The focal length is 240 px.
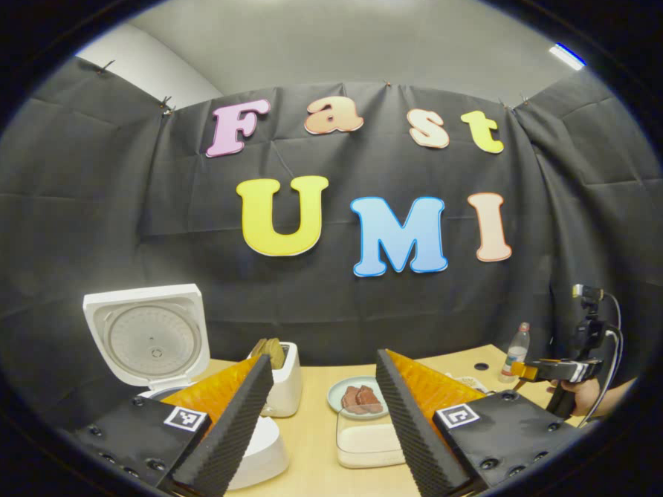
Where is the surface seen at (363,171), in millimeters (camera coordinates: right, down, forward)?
(124, -335, 866)

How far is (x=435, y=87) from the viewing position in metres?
0.881

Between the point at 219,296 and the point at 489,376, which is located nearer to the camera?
the point at 489,376

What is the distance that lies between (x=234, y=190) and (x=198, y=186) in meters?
0.183

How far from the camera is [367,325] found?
0.847m

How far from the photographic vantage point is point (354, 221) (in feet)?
2.810

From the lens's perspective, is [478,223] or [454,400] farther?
[478,223]

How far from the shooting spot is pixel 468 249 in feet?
2.673

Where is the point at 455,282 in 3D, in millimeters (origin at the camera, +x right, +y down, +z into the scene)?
(482, 146, 817)

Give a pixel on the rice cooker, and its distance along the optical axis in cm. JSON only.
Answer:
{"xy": [152, 339], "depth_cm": 35.7}

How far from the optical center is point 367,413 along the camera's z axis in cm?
47.9

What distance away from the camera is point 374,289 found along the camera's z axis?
2.766 feet

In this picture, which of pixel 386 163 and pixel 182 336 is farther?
pixel 386 163

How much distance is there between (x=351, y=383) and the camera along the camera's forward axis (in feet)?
2.167

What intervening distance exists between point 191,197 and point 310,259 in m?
0.604

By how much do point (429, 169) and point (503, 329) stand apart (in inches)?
33.45

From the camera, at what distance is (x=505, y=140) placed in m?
0.801

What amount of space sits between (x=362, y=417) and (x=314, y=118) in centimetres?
123.5
